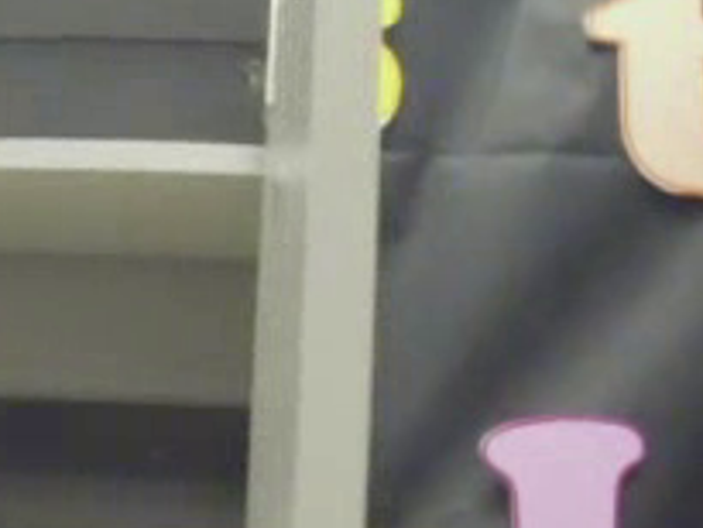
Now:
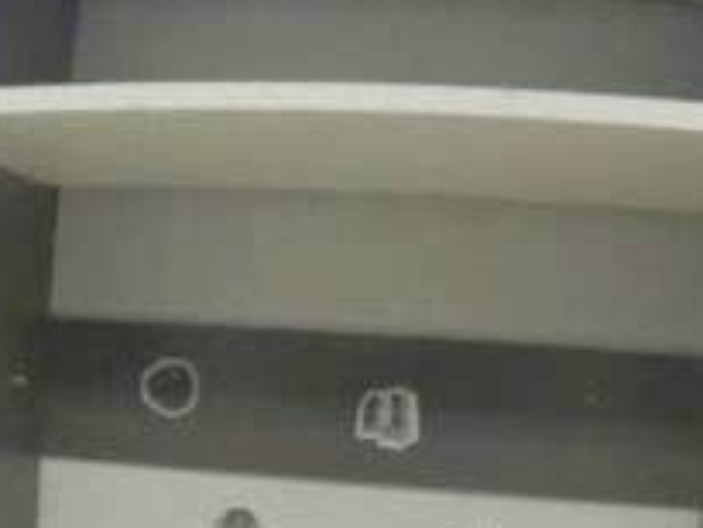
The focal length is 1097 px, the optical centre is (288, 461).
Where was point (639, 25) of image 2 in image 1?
[188, 69]
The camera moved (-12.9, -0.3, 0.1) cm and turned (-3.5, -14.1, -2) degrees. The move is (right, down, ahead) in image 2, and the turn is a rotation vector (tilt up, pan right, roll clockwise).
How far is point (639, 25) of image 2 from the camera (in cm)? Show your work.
In image 1: (188, 69)
Lens distortion: too large to triangulate
Depth ≈ 73.6 cm
